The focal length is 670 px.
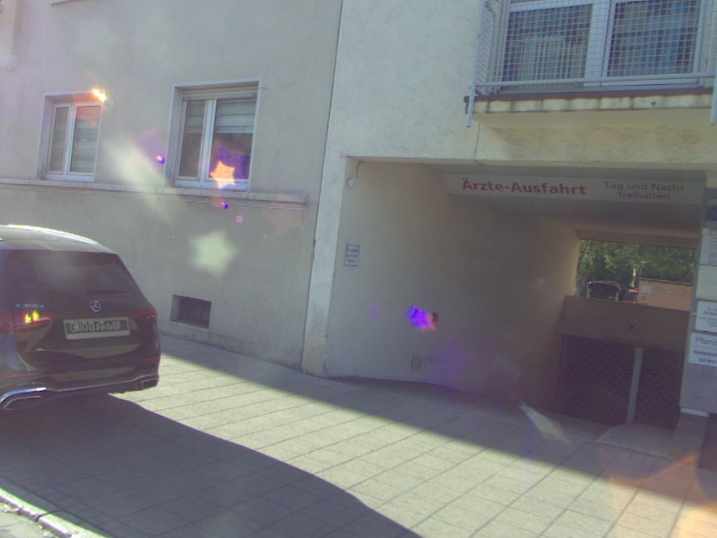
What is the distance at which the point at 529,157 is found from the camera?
277 inches

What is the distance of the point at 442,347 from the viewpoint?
11056mm

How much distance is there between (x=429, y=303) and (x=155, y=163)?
15.2ft

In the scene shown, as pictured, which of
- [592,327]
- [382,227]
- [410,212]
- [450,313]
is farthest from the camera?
[592,327]

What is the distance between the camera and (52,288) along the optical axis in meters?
4.63

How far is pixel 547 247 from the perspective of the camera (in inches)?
613

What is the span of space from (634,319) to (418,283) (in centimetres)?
863

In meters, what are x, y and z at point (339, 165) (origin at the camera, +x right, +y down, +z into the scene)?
(-0.25, -1.20, 8.10)

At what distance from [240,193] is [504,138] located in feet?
11.5

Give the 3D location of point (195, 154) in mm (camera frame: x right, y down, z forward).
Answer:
(-2470, -1668, 9925)

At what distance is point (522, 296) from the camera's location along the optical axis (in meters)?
14.4

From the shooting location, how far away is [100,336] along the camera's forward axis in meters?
4.84

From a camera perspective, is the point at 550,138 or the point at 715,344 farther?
the point at 715,344

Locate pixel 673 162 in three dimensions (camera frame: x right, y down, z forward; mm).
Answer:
(2851, -934, 6431)

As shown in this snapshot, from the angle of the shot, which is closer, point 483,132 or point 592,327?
point 483,132

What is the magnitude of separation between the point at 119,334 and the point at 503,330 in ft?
32.0

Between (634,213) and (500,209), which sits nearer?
(634,213)

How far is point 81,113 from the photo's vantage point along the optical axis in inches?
438

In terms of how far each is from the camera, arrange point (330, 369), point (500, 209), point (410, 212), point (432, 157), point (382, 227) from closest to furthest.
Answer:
1. point (432, 157)
2. point (330, 369)
3. point (382, 227)
4. point (410, 212)
5. point (500, 209)

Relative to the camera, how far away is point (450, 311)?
11.3 meters

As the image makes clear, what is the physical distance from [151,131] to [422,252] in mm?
4436

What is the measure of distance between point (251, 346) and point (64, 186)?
474 cm

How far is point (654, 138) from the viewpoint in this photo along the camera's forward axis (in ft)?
21.5
